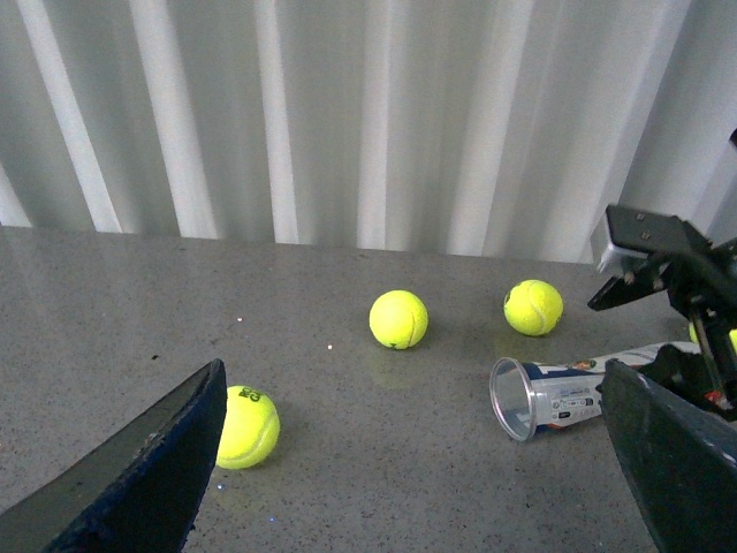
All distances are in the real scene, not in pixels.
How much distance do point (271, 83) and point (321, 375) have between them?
391 mm

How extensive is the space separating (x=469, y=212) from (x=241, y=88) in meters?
0.380

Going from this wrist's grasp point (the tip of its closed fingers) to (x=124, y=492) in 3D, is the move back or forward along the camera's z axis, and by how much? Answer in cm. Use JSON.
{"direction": "back", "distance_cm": 3.7}

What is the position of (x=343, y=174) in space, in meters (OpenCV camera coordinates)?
(-0.037, -0.166, 0.703)

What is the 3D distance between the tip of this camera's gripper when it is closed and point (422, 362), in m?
0.431

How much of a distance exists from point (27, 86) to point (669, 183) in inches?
37.40

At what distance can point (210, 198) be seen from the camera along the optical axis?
71.2cm

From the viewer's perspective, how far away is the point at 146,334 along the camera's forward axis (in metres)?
0.539

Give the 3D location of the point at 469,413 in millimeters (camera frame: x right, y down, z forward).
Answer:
(102, 131, 463)

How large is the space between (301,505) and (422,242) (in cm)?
48.4

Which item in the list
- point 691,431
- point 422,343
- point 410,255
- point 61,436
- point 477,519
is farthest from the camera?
point 410,255

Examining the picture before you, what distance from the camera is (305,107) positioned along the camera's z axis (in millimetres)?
637

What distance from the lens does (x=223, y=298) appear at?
0.610 m

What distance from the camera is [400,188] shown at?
27.34 inches

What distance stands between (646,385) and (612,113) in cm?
65.7

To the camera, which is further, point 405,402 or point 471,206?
point 471,206

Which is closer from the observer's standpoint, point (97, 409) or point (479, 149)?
point (97, 409)

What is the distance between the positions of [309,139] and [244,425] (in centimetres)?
43.9

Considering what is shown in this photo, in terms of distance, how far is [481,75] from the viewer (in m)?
0.612

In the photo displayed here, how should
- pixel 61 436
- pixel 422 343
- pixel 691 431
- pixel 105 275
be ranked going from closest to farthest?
pixel 691 431 → pixel 61 436 → pixel 422 343 → pixel 105 275

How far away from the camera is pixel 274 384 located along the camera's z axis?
480 millimetres

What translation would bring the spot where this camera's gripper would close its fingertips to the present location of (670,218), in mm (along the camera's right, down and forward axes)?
(200, -66, 213)

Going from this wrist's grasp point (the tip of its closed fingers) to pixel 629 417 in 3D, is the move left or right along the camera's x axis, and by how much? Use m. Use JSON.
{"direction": "right", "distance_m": 0.043}

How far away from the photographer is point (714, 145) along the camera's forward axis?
24.77 inches

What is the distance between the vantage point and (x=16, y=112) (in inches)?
26.42

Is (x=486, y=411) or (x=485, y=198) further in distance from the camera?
(x=485, y=198)

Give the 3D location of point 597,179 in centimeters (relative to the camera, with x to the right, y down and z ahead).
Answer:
(33.7, -15.3, 67.3)
